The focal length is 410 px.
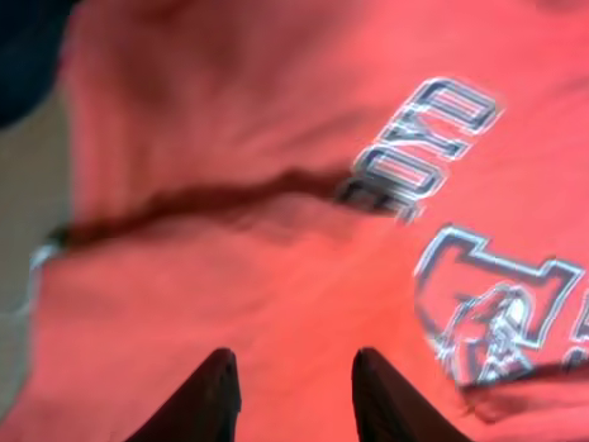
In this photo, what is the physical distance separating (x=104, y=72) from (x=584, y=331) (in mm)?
308

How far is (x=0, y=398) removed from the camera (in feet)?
0.590

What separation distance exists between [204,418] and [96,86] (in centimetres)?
15.0

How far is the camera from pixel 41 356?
7.08 inches

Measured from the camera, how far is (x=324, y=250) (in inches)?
7.82

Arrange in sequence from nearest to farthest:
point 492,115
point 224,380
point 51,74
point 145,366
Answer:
point 224,380
point 51,74
point 145,366
point 492,115

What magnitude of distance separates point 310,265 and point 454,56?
0.415 feet

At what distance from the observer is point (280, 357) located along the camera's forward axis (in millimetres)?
204

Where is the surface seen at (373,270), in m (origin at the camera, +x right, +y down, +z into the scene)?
(0.040, 0.025, 0.211)

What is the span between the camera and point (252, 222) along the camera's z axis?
190 millimetres

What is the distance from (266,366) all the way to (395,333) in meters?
0.072

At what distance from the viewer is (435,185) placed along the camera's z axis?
21.6cm

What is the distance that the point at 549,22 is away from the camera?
21.7 cm

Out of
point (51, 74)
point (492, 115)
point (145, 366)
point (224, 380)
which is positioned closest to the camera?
point (224, 380)

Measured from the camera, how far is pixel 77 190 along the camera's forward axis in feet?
0.572

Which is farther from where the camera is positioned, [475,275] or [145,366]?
[475,275]

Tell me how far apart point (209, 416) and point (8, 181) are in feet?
0.497

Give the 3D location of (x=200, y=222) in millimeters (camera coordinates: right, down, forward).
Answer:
(-42, 1, 186)

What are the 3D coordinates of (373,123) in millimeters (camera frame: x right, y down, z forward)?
(38, -48, 202)

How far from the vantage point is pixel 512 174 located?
0.746ft

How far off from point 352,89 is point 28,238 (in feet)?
0.521

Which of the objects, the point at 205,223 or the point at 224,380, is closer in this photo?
the point at 224,380

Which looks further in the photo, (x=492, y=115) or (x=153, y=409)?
(x=492, y=115)
